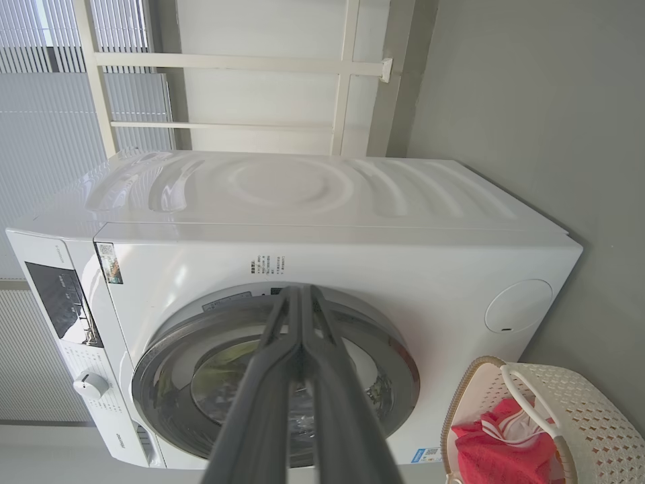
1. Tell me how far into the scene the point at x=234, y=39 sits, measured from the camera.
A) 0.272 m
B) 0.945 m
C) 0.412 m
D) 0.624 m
B
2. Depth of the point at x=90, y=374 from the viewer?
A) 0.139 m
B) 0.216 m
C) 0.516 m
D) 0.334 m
C
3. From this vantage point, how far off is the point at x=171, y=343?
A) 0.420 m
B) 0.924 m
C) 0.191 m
A
